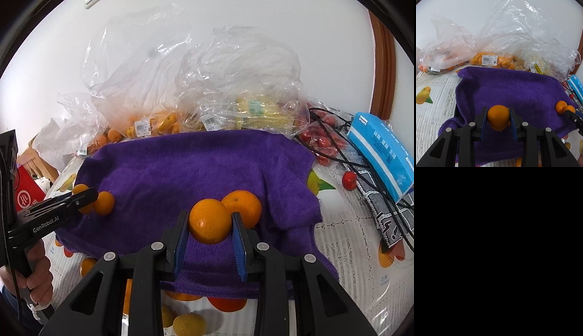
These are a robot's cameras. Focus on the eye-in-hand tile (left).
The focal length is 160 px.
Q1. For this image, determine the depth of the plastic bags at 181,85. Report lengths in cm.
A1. 22.9

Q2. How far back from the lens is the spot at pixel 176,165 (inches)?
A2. 9.8

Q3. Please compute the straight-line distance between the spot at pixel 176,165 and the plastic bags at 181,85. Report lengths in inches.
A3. 5.2

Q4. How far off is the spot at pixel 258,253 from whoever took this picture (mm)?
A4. 71

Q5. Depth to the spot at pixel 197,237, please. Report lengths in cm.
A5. 10.4

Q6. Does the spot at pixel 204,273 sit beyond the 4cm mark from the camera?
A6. Yes.

